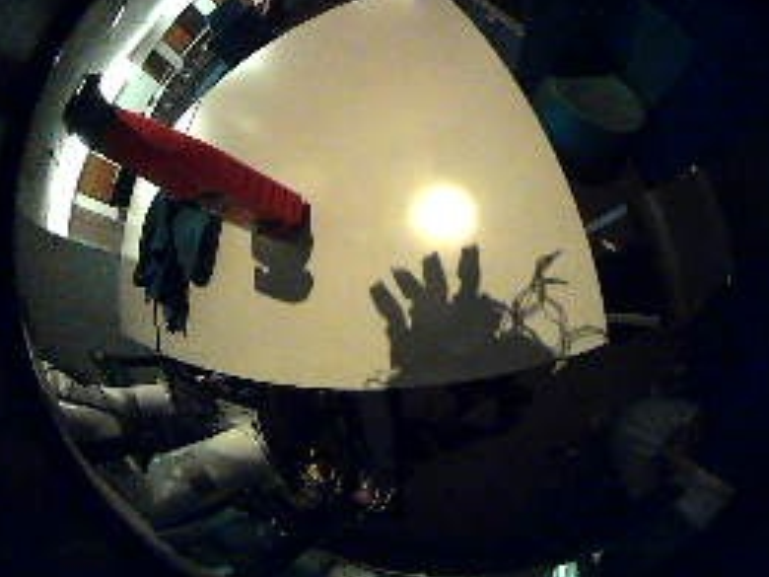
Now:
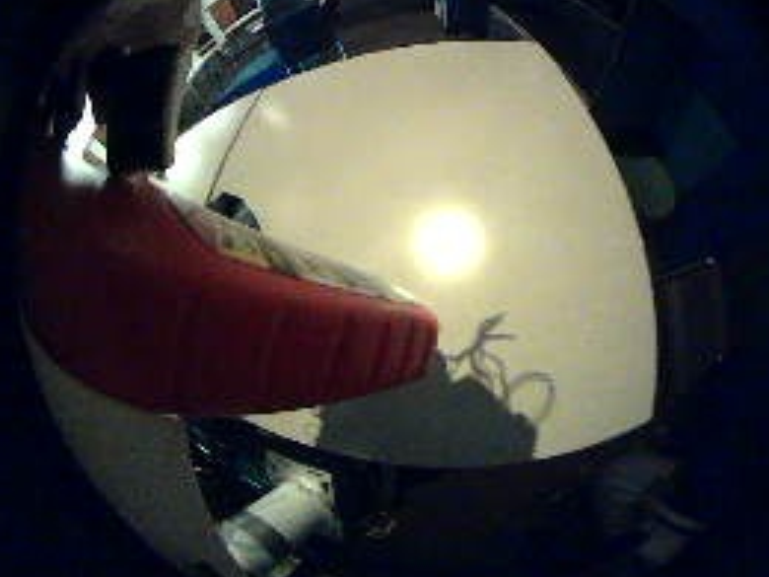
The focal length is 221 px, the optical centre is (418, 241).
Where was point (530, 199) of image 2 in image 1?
[383, 96]
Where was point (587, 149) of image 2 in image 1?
[458, 41]
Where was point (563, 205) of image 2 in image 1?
[419, 91]
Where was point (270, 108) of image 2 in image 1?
[207, 107]
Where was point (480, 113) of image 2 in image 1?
[352, 48]
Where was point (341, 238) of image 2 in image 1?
hidden
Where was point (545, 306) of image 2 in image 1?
[393, 186]
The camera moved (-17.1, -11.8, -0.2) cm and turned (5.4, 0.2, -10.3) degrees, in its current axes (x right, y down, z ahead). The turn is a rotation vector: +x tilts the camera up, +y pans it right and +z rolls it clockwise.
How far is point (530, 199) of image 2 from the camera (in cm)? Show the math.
Match in image 1: (383, 96)
Lens distortion: too large to triangulate
Depth by eye ≈ 28.6 cm
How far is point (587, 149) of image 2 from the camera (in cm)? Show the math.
Match in image 1: (458, 41)
Lens distortion: too large to triangulate
Depth by eye ≈ 30.2 cm
